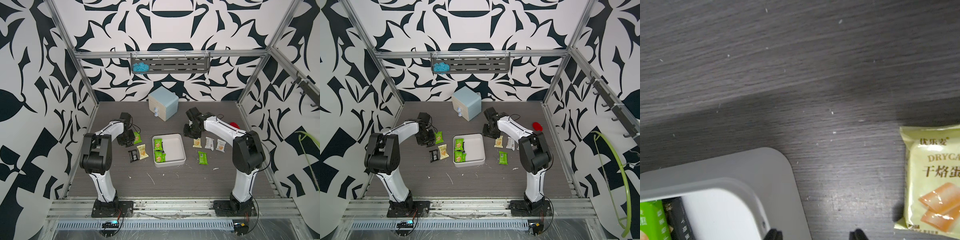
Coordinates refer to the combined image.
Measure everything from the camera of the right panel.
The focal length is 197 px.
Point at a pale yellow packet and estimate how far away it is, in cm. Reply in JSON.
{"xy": [947, 179], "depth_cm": 12.5}
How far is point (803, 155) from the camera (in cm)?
16.1
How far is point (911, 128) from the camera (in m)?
0.127
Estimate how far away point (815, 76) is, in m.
0.144
